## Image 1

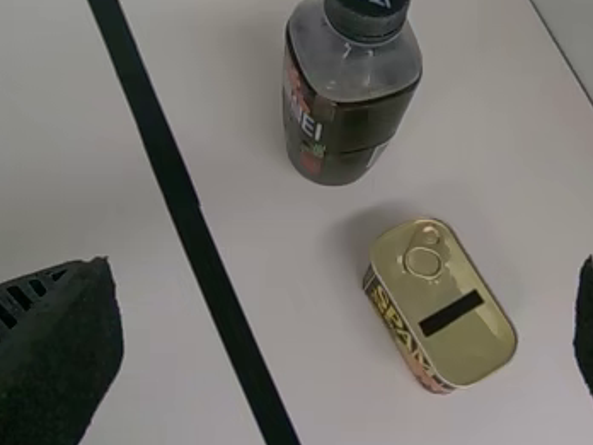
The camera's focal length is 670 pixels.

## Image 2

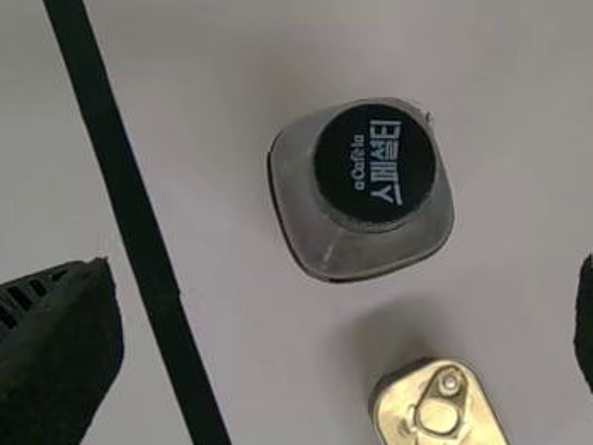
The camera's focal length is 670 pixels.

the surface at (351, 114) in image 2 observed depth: 209 mm
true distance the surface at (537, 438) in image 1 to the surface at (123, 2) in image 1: 407 mm
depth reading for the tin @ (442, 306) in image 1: 380 mm
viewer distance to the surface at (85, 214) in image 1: 434 mm
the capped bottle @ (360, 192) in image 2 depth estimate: 206 mm
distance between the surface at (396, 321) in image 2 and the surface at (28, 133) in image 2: 220 mm
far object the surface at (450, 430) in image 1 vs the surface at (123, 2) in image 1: the surface at (123, 2) in image 1
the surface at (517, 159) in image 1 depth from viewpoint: 469 mm
